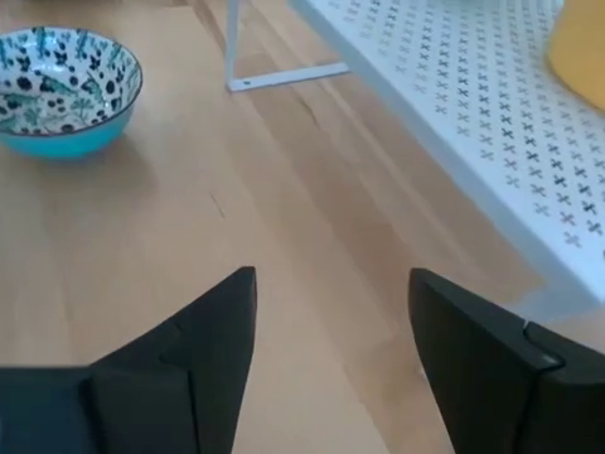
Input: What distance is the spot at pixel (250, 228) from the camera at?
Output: ~12.1 in
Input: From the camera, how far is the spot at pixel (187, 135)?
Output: ~13.9 in
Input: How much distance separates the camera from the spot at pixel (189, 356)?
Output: ~2.4 in
